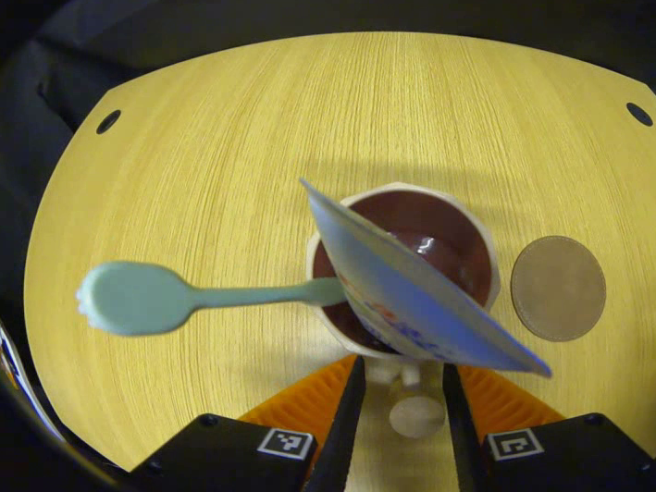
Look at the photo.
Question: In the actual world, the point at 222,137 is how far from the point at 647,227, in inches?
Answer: 19.6 inches

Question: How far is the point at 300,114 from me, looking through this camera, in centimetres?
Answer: 28.9 centimetres

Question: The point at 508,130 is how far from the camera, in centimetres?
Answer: 23.9 centimetres

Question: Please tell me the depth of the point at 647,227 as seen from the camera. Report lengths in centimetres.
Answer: 17.3 centimetres

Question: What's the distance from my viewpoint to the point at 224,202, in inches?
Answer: 10.7 inches

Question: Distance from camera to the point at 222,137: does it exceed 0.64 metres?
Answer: No

